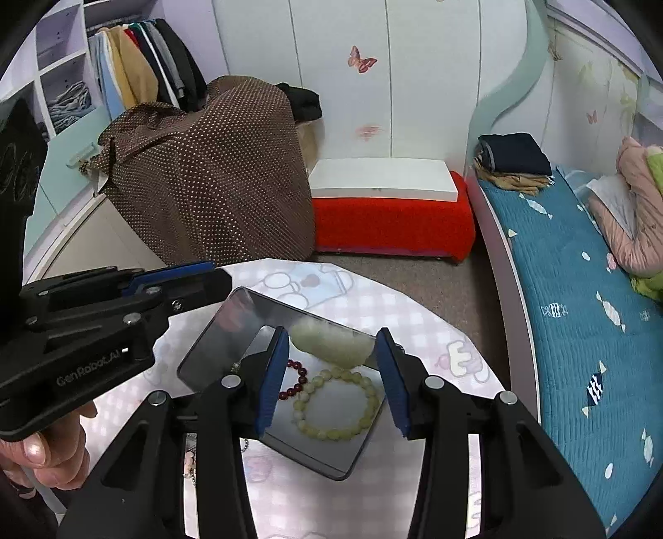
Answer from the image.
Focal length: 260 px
distance from camera to the spot at (x=258, y=198)?
About 683 millimeters
Nearer to camera: the spot at (x=418, y=224), or the spot at (x=535, y=366)?
The spot at (x=535, y=366)
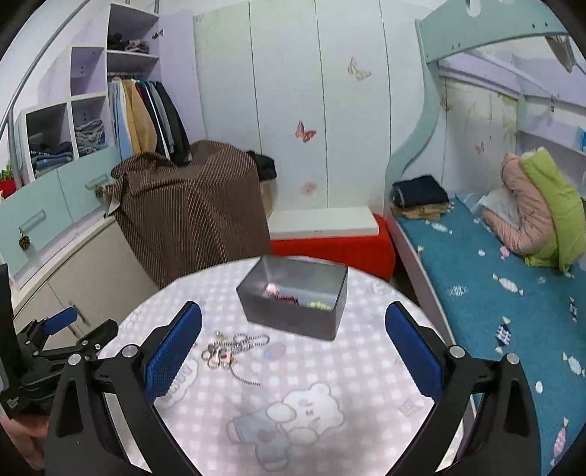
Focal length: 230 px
distance from camera to the red box at (x=330, y=246)?
About 1216 millimeters
Nearer to camera: the spot at (x=435, y=296), or the spot at (x=237, y=283)?
The spot at (x=237, y=283)
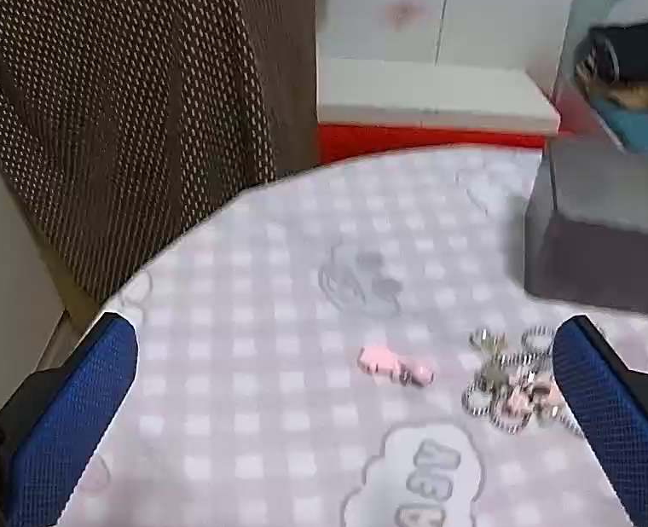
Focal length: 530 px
distance from camera to the spot at (x=384, y=411)?
About 258 millimeters
Nearer to camera: the cloth-draped cabinet at (x=132, y=49), or the small pink clip at (x=396, y=363)?
The small pink clip
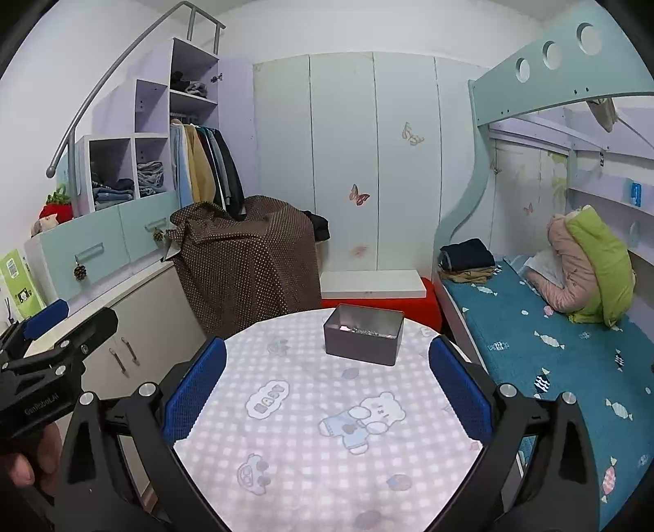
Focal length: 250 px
distance from camera to the round table at (x=311, y=458)?
About 274 millimeters
Nearer to camera: the spot at (x=422, y=125), or the gray metal box at (x=363, y=334)?
The gray metal box at (x=363, y=334)
